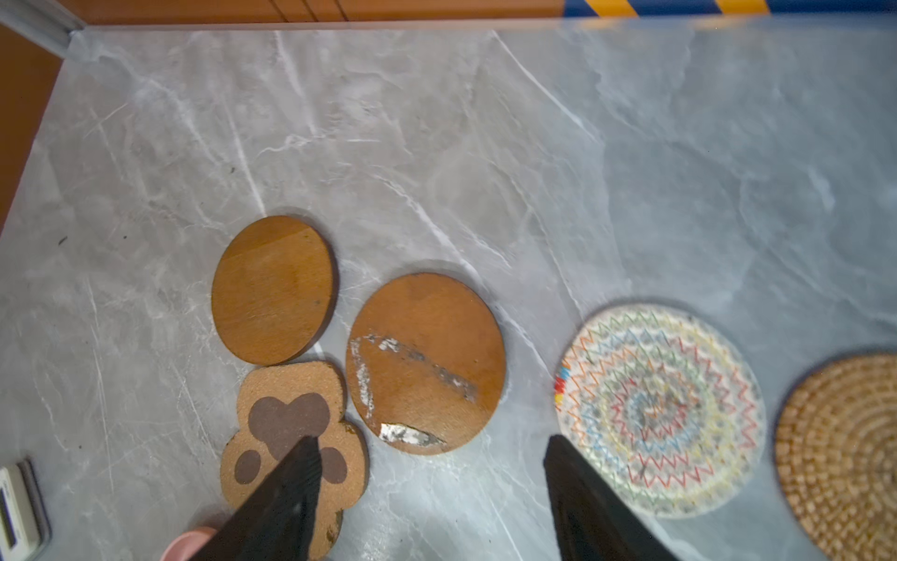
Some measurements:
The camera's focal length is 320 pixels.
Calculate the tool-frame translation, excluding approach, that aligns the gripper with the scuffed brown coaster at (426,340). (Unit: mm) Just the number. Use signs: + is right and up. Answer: -5, -44
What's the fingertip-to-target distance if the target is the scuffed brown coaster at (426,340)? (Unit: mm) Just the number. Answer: 114
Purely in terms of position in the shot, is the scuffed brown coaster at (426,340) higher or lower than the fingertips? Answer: higher
